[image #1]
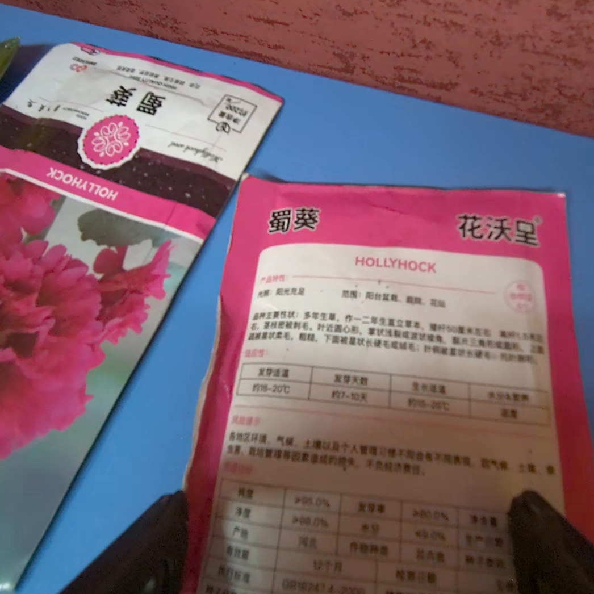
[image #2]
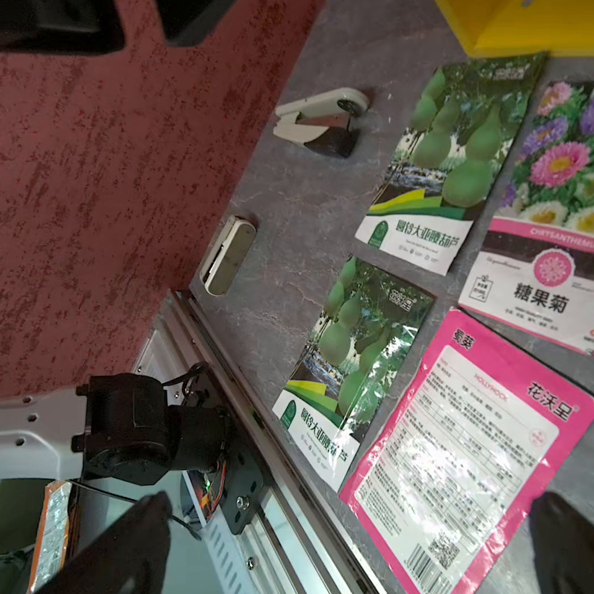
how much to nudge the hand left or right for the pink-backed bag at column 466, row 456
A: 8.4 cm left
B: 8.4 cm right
B: 8.4 cm right
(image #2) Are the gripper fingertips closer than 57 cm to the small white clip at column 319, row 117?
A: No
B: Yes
B: Yes
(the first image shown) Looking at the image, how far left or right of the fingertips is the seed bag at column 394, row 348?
1.4 cm right
